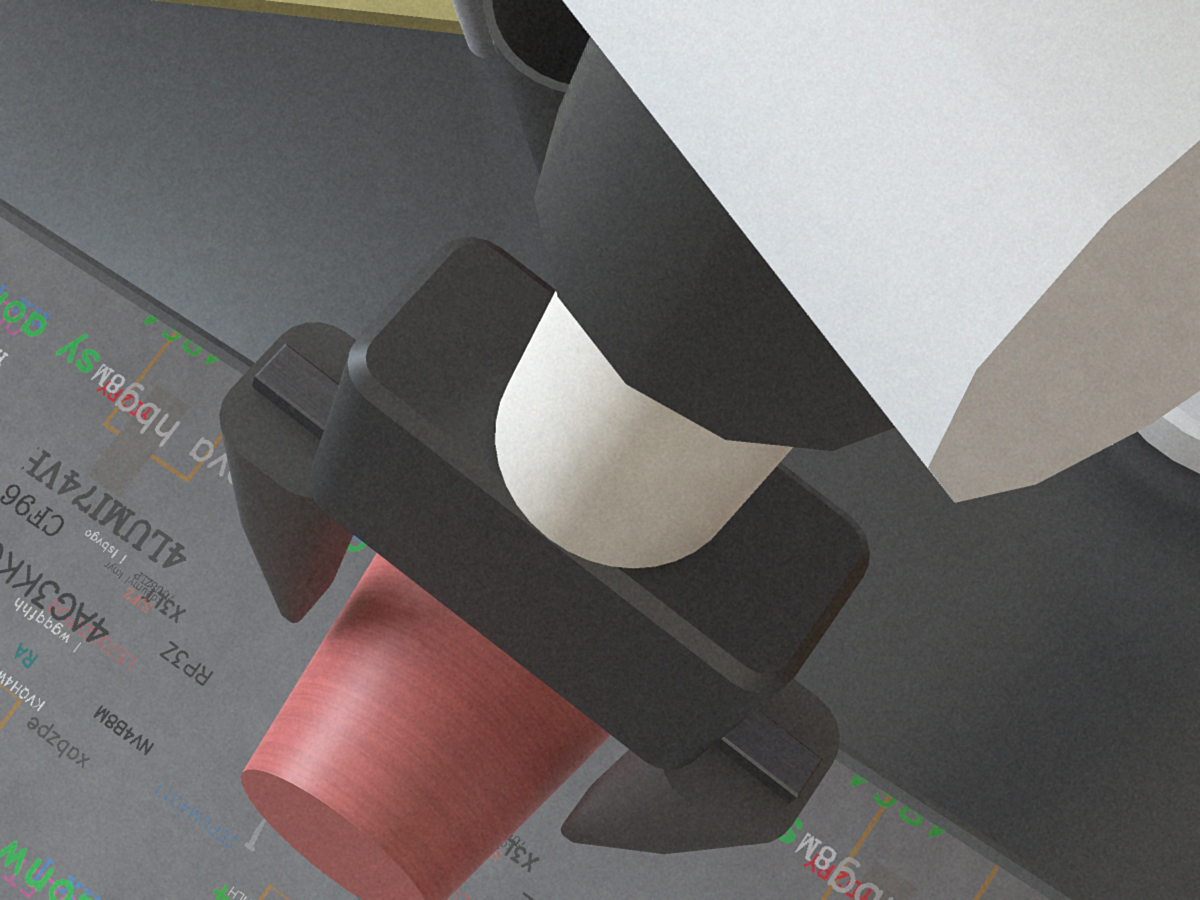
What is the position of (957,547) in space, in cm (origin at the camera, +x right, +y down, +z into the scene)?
(11.8, 3.2, 65.5)

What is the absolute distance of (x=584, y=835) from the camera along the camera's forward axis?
45.3 cm

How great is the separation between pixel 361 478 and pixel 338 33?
17.05 inches

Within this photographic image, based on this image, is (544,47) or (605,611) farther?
(544,47)

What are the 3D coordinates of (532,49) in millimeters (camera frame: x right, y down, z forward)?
(-24, -141, 696)

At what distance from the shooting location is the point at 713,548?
33.0 cm

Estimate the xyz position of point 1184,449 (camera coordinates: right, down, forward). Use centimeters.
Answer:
(18.9, 0.0, 63.8)

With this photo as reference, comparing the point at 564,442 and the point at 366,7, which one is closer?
the point at 564,442

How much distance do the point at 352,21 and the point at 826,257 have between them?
0.601m

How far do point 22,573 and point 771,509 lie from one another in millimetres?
1103

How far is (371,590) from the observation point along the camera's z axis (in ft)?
1.552

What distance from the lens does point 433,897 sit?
0.454m

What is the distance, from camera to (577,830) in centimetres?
45.4

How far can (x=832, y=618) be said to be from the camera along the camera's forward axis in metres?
0.333

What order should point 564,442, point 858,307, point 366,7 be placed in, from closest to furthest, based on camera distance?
point 858,307 → point 564,442 → point 366,7

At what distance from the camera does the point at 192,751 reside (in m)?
1.295

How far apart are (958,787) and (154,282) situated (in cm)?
33.9

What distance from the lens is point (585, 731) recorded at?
1.547ft

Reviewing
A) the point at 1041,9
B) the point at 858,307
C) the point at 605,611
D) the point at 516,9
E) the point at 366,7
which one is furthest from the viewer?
the point at 366,7

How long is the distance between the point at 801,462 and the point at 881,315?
0.498 meters

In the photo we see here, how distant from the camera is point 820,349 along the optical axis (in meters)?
0.225

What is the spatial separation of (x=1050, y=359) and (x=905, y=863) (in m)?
1.081
